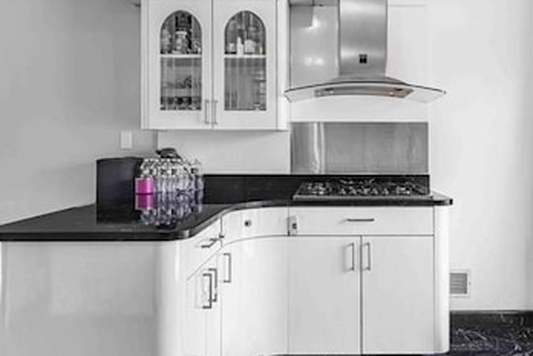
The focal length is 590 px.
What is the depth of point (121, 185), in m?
2.639
